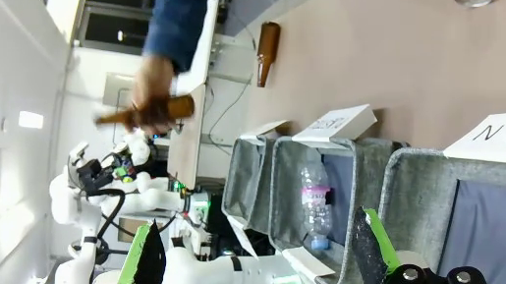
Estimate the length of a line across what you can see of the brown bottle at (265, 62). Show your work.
True span ≈ 19.9 cm
Edges: (261, 87), (272, 22)
Span in pixels = √((272 − 261)² + (87 − 22)²) = 66 px
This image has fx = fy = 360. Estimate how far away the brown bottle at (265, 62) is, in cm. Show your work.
Depth = focal length × true span ÷ span in pixels = 360 × 19.9 ÷ 66 = 108.5 cm
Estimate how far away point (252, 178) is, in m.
1.036
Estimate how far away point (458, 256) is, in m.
0.374
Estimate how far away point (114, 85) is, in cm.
568.9
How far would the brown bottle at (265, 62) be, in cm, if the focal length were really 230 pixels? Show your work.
Depth = focal length × true span ÷ span in pixels = 230 × 19.9 ÷ 66 = 69.3 cm
